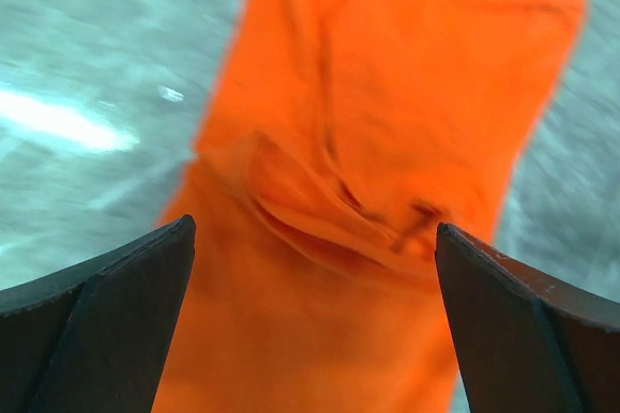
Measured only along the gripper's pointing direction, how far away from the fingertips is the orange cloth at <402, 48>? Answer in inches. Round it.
5 inches.
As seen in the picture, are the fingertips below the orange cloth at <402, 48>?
Yes.
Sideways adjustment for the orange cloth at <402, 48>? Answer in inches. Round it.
Right by 2 inches.
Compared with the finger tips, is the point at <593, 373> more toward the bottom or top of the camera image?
Bottom.
